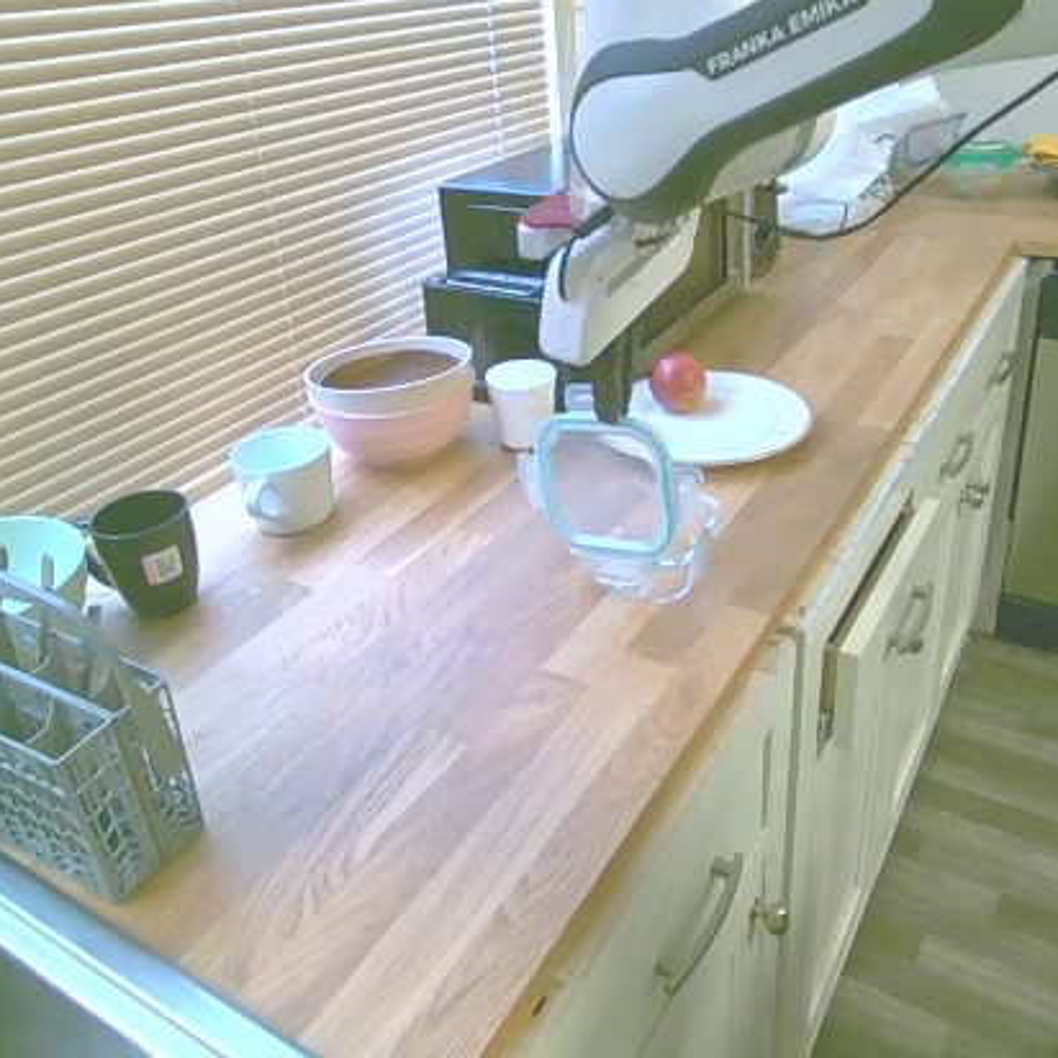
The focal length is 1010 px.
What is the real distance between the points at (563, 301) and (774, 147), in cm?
17.0
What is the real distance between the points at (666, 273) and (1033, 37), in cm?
37.1
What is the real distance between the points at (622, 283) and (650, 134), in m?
0.196
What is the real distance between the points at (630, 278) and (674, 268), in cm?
8.6
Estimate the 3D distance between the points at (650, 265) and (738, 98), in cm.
25.9
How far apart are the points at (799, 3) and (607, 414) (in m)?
0.402
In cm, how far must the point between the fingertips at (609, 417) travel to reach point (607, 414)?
1.0
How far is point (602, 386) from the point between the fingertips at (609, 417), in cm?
3.7
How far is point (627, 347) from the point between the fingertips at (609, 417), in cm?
7.0
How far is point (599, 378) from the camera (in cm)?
79.1
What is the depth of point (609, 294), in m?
0.698
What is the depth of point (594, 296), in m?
0.670
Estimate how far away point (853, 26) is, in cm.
44.9
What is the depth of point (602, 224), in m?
0.677
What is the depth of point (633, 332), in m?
0.778
